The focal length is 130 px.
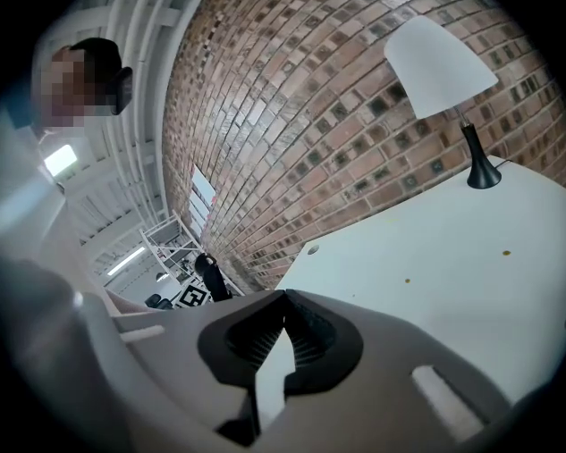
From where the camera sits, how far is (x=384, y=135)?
29.0cm

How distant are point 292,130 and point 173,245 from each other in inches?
119.52

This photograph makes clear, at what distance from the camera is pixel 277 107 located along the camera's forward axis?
1.317 ft

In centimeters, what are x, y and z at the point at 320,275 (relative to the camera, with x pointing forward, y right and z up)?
(37.5, 11.0, -14.4)

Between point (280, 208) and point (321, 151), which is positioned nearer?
point (321, 151)

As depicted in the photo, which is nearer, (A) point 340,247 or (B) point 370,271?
(B) point 370,271

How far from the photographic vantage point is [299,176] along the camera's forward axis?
51.9 centimetres

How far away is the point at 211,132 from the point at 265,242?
29.86 inches

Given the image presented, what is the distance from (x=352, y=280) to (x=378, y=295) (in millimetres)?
78

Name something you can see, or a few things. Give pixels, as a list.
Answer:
- tabletop (444, 266)
- white lamp (440, 55)

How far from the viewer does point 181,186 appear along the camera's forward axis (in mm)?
1247

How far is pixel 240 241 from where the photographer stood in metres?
1.095

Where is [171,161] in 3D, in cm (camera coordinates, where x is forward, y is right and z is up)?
(111.6, -119.6, 69.2)

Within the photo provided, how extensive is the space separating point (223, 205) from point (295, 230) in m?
0.584

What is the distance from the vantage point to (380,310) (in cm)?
17.1

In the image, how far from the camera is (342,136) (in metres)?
0.357

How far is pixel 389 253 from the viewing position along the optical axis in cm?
25.4
